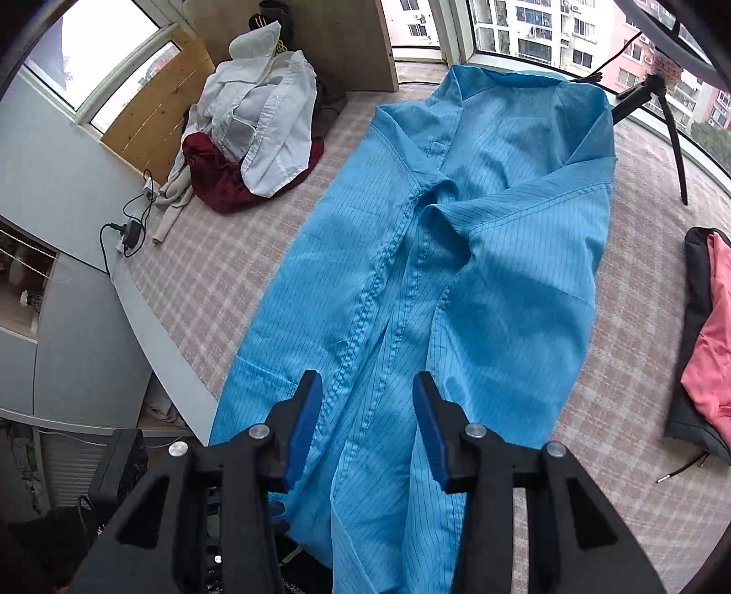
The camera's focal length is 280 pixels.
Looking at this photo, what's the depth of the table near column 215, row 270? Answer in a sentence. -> The table near column 215, row 270 appears at a camera distance of 0.37 meters.
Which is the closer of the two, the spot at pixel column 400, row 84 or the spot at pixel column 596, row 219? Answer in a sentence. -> Out of the spot at pixel column 400, row 84 and the spot at pixel column 596, row 219, closest to the camera is the spot at pixel column 596, row 219.
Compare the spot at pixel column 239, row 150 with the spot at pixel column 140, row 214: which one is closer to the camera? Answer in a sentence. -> Measured from the camera, the closer of the spot at pixel column 239, row 150 and the spot at pixel column 140, row 214 is the spot at pixel column 239, row 150.
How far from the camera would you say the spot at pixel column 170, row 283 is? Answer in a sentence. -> By my estimate, the spot at pixel column 170, row 283 is 0.41 meters from the camera.
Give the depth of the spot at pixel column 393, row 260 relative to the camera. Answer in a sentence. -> The camera is separated from the spot at pixel column 393, row 260 by 0.26 meters.
